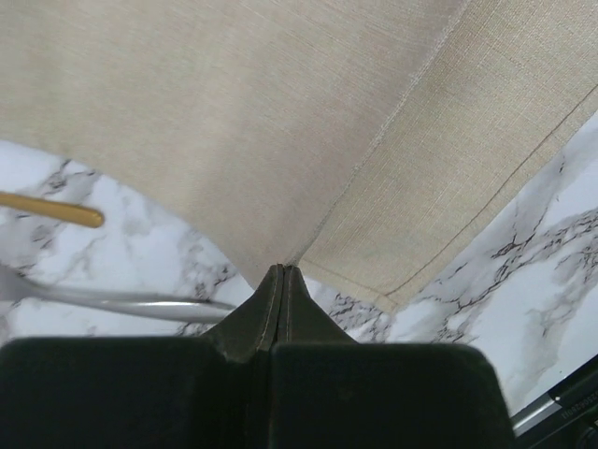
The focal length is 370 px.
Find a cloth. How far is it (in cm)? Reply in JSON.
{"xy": [341, 139], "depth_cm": 17.7}
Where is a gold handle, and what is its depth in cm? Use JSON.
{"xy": [88, 217], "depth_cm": 20.0}
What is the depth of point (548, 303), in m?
0.213
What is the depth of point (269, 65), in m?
0.167
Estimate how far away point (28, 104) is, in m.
0.176
